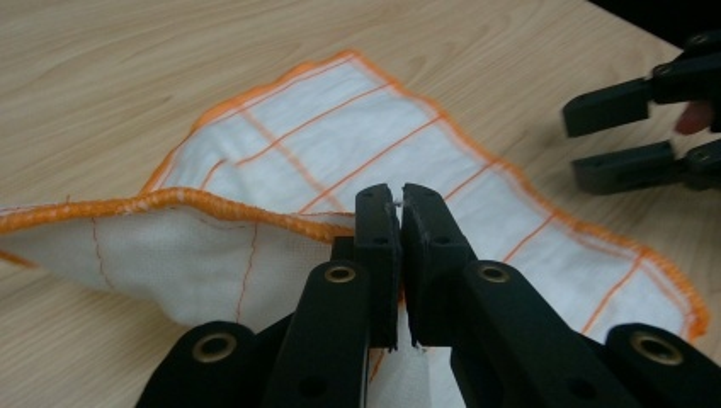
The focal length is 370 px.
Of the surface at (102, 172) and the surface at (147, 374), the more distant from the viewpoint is the surface at (102, 172).
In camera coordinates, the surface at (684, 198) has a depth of 22.4 centimeters.
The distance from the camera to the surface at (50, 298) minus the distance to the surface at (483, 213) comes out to -5.0 centimeters.
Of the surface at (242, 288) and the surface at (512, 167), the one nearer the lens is the surface at (242, 288).
